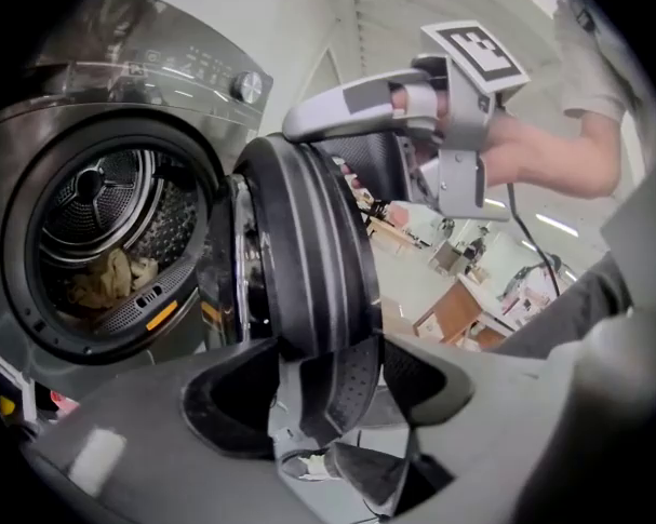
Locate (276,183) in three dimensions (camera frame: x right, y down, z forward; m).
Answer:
(-0.030, -0.046, 0.087)

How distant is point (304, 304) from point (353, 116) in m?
0.118

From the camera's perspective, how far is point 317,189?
0.087 m

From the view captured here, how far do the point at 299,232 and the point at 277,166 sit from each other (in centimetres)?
4.6

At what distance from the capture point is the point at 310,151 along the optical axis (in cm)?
9.7

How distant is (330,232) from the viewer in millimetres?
86

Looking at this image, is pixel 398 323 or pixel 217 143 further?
pixel 398 323

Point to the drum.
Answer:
(99,245)

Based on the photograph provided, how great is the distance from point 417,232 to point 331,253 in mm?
5865

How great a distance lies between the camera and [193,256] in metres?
0.391

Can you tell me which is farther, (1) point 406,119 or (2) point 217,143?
(2) point 217,143

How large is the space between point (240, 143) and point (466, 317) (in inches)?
54.39

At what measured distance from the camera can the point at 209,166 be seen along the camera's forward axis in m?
0.254

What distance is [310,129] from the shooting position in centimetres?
9.4

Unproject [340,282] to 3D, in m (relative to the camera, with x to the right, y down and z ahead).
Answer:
(0.007, 0.011, 0.085)

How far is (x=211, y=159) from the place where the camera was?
24.6cm

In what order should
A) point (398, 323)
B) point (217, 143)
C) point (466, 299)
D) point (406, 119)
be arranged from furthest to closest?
1. point (398, 323)
2. point (466, 299)
3. point (217, 143)
4. point (406, 119)

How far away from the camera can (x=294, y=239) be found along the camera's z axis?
81 millimetres
